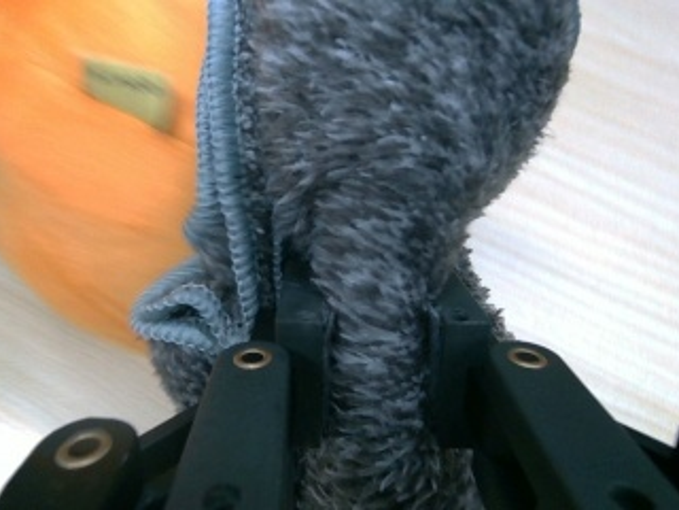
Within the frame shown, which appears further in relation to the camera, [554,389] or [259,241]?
[259,241]

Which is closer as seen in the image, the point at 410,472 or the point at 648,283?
the point at 410,472

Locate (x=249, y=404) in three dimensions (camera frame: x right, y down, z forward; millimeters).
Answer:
(-12, 19, 59)

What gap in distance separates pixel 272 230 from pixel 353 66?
0.031m

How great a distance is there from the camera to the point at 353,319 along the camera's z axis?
0.077 metres

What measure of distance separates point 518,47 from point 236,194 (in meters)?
0.051

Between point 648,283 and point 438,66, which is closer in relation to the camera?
point 438,66

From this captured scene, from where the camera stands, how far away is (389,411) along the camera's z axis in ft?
0.254

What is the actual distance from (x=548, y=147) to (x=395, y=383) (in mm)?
211

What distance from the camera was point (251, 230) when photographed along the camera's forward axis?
0.085 m

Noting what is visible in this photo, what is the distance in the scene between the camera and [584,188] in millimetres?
236

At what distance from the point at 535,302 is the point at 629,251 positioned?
0.057 metres

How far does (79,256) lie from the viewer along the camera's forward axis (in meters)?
0.120

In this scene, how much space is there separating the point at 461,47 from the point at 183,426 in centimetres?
7.0

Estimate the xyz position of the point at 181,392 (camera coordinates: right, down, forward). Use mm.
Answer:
(-33, 28, 94)

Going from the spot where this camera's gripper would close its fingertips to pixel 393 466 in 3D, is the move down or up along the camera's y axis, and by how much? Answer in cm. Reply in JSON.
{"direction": "down", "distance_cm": 3.0}

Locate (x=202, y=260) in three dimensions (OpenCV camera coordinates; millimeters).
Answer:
(-27, 1, 91)

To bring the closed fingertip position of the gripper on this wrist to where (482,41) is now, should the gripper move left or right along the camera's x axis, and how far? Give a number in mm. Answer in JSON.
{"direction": "right", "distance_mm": 17}

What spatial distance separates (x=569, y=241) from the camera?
0.222 m

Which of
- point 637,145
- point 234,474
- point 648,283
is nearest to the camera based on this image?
point 234,474

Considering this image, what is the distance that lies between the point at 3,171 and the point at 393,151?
0.325 feet

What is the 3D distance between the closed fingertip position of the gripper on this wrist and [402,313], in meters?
0.036

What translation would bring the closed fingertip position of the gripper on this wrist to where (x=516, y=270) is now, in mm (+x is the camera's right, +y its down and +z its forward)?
(76, 1, 100)

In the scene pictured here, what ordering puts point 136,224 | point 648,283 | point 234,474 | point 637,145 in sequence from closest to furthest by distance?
point 234,474
point 136,224
point 648,283
point 637,145

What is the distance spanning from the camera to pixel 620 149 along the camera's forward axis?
0.818 feet

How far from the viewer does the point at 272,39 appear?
2.87 inches

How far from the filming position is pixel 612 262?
0.720 feet
